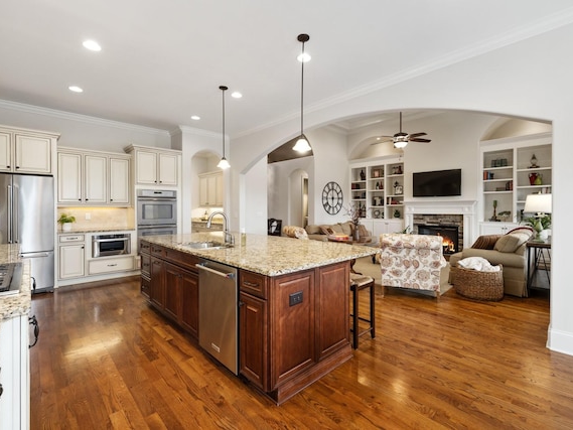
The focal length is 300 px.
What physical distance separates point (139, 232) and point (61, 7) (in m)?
3.68

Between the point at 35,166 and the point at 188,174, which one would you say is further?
the point at 188,174

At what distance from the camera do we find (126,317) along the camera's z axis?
3476 mm

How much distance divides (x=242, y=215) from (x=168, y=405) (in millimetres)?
4492

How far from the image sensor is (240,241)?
345 cm

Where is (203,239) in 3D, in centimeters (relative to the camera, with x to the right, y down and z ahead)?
(-106, 31, 380)

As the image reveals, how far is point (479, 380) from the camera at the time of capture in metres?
2.20

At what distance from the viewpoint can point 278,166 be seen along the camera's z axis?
10.3m

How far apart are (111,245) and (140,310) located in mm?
1975

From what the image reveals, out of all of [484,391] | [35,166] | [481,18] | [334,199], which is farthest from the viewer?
[334,199]

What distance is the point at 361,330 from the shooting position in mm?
3045

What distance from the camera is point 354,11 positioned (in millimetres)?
2464

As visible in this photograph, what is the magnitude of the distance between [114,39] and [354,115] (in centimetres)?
291

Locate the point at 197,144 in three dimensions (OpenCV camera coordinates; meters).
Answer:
(-1.82, -1.45, 6.11)

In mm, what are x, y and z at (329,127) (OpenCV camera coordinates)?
(1301, -2629, 8896)

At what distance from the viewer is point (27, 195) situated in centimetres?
430

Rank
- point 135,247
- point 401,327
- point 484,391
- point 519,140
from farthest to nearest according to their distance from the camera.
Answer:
point 519,140 → point 135,247 → point 401,327 → point 484,391

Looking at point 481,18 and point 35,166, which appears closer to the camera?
point 481,18

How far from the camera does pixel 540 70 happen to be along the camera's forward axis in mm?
2660

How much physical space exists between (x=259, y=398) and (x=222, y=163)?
3.28m

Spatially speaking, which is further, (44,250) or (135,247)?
(135,247)

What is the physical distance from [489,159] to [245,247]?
690 cm

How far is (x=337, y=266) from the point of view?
2441 millimetres
